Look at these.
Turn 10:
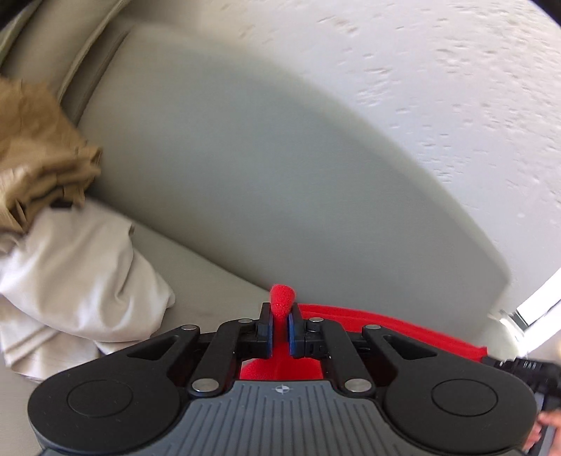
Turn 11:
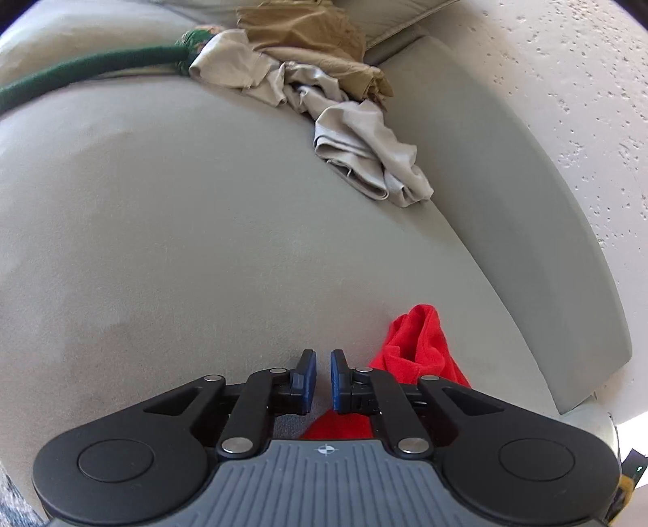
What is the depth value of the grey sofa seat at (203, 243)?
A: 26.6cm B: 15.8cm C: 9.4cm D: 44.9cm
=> B
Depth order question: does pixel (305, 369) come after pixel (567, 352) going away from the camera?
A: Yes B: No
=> B
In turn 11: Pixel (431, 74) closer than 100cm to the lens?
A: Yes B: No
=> A
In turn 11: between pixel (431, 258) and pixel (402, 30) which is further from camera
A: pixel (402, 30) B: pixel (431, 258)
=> A
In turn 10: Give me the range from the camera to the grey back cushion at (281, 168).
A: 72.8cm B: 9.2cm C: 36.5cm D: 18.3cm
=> C
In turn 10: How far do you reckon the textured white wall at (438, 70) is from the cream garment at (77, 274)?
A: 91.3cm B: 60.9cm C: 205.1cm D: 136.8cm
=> B
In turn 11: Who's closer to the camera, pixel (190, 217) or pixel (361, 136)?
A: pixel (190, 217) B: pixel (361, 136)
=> A
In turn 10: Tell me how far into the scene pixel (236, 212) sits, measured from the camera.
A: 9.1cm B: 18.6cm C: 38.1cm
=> C
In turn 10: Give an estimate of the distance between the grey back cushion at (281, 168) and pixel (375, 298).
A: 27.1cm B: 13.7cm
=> A
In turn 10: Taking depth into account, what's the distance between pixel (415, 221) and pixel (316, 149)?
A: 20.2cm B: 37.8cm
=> A
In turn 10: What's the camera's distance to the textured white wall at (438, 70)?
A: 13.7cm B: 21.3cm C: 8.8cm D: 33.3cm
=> D
